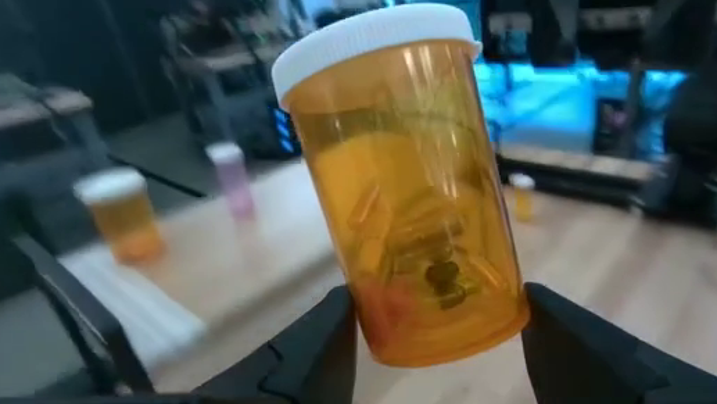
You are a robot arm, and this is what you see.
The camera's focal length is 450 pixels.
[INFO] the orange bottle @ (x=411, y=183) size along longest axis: 6.9 centimeters.
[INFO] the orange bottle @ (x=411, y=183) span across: 3.8 centimeters.
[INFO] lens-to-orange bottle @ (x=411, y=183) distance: 8.7 centimeters.
